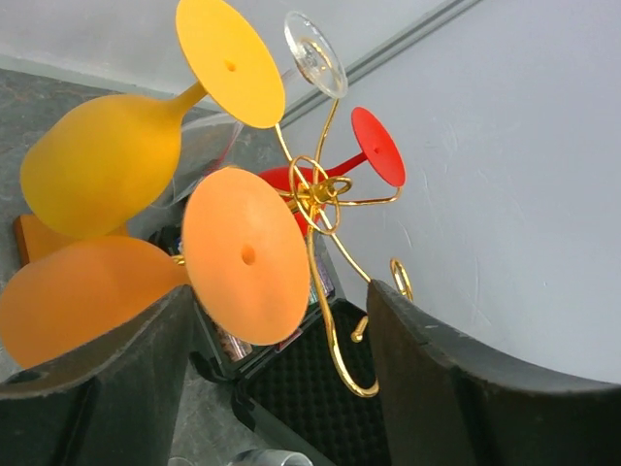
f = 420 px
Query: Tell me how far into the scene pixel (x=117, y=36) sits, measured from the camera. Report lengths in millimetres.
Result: 541 millimetres.
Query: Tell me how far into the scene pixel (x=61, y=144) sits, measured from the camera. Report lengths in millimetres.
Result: 245 millimetres.
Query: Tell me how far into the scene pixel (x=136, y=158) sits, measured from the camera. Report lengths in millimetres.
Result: 241 millimetres.
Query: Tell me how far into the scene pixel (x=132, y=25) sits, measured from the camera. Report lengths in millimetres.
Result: 535 millimetres.
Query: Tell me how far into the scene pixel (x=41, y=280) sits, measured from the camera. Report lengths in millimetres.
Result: 213 millimetres.
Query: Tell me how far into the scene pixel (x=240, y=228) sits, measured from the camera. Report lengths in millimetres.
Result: 175 millimetres.
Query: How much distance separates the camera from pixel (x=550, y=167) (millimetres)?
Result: 750 millimetres.
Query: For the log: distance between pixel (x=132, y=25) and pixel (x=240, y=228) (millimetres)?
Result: 494 millimetres.
